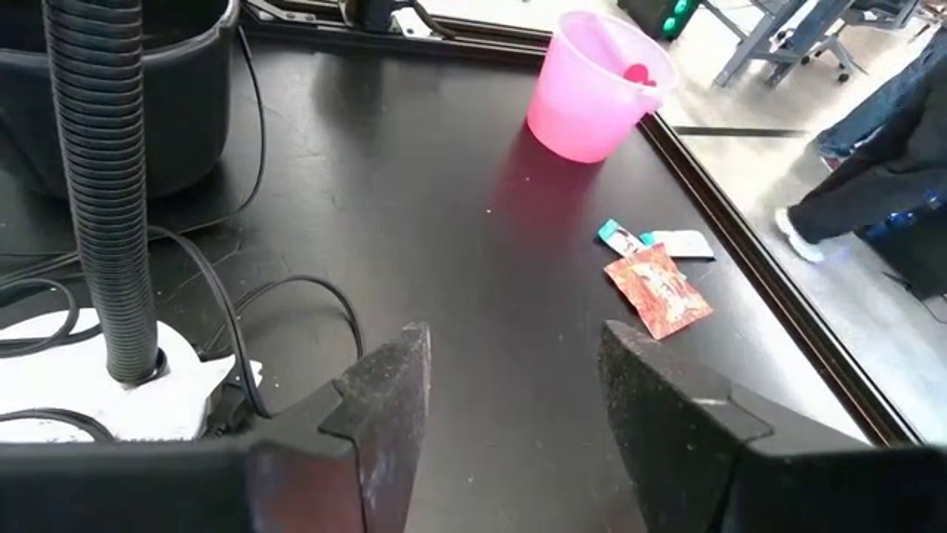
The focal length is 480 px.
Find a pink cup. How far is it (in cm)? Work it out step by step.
Position in the image: (589, 104)
Opposite edges: (541, 69), (653, 112)
Span in pixels = √((653 - 541)² + (112 - 69)²) = 120 px
Physical span ≈ 13.0 cm
Depth = focal length · physical span / span in pixels = 480 · 13.0 / 120 = 52.0 cm
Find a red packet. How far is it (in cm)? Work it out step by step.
Position in the image: (669, 302)
Opposite edges: (632, 254), (684, 325)
Span in pixels = √((684 - 632)² + (325 - 254)²) = 88 px
Physical span ≈ 8.2 cm
Depth = focal length · physical span / span in pixels = 480 · 8.2 / 88 = 44.7 cm
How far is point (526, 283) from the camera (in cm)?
42.6
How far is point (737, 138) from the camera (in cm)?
271.0
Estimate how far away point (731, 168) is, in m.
2.48
